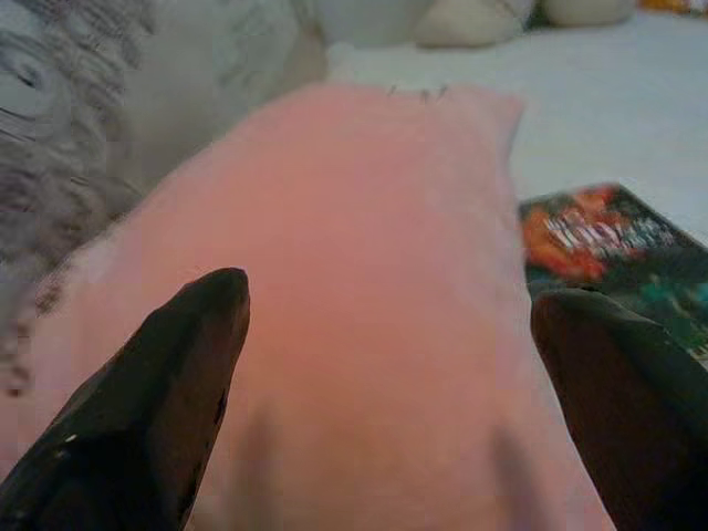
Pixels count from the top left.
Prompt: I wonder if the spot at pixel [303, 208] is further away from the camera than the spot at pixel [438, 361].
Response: Yes

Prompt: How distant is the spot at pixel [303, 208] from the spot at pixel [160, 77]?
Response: About 27.4 centimeters

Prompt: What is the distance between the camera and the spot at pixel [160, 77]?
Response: About 40.0 centimeters

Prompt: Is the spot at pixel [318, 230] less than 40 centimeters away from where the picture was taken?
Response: Yes

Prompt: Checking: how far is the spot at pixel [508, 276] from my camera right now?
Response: About 21.0 centimeters

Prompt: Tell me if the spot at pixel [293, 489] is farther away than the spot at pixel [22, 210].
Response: No

